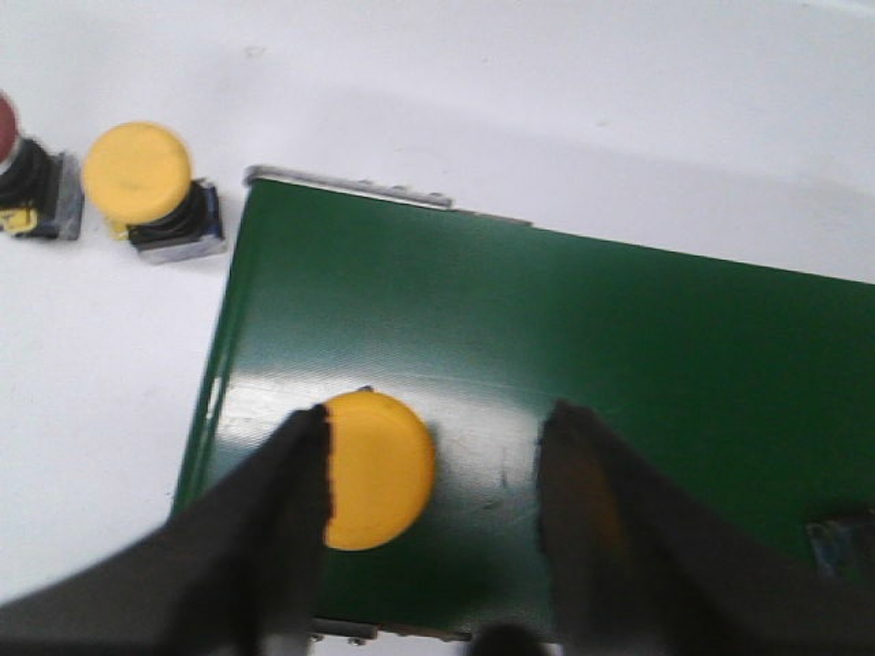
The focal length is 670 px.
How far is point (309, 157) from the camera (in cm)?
33.3
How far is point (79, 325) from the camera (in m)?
0.306
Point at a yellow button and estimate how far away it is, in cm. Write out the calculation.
Location: (380, 470)
Edge pixels: (380, 394), (380, 544)
Apparent size = 544 - 394 = 150 px
Actual size ≈ 4.3 cm
Depth = focal length * actual size / apparent size = 670 * 4.3 / 150 = 19.2 cm
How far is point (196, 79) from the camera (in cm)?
33.4
